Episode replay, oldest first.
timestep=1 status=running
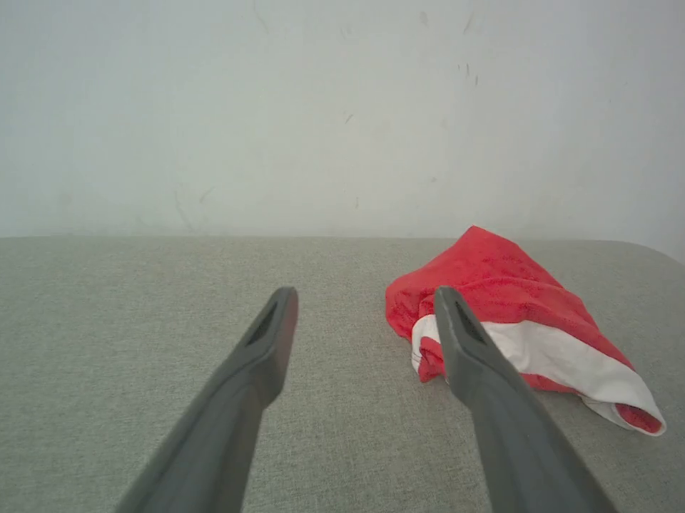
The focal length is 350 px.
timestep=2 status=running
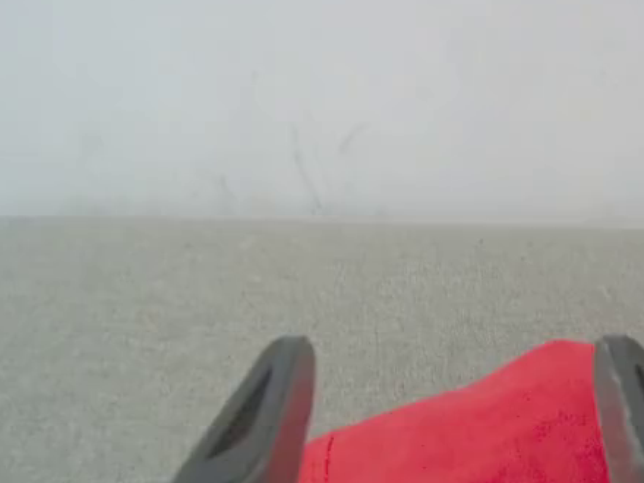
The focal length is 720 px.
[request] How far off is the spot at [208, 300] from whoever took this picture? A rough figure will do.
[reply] Approximately 35 centimetres.
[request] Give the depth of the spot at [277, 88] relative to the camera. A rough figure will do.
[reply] Approximately 52 centimetres.
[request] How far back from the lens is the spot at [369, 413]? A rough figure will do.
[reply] Approximately 27 centimetres.
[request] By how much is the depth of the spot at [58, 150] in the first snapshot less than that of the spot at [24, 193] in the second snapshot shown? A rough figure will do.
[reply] 12 centimetres.
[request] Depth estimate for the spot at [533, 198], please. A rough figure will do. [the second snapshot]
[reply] Approximately 54 centimetres.
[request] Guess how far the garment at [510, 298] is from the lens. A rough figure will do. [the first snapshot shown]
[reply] Approximately 23 centimetres.
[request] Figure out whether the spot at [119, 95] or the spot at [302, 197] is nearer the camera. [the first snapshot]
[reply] The spot at [119, 95].
